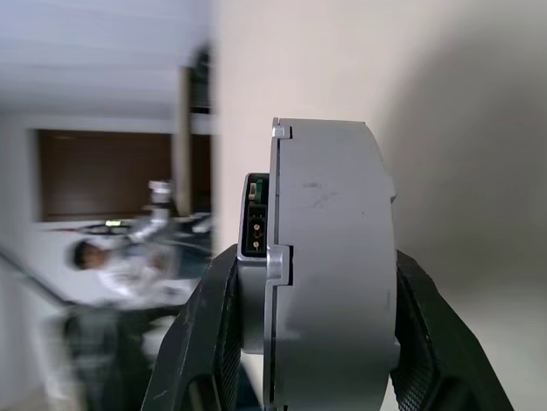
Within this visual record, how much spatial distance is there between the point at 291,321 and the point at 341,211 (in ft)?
0.077

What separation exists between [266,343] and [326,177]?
0.117 ft

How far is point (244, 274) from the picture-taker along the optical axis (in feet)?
0.256

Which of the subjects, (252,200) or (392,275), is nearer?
(392,275)

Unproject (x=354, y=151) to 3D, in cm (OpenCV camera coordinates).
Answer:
(1.9, -1.3, 8.1)

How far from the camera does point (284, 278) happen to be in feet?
0.213

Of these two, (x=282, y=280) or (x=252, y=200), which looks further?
(x=252, y=200)

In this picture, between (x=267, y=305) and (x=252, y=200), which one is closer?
(x=267, y=305)

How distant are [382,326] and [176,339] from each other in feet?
0.126

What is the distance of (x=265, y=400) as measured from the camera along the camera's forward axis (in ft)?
0.227

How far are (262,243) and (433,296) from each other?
0.125 feet

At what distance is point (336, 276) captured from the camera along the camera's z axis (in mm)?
65

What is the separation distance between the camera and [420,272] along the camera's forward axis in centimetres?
7.7

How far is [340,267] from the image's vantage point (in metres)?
0.065

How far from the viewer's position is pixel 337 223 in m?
0.068

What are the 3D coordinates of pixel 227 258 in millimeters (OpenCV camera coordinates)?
(-11, 13, 84)

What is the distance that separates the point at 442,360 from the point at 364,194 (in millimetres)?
33

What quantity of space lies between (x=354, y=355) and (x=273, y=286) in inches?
0.79

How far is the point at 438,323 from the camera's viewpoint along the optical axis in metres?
0.064

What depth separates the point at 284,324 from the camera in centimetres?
6.5

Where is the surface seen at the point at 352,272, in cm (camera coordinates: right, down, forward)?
(1.5, 1.3, 6.5)
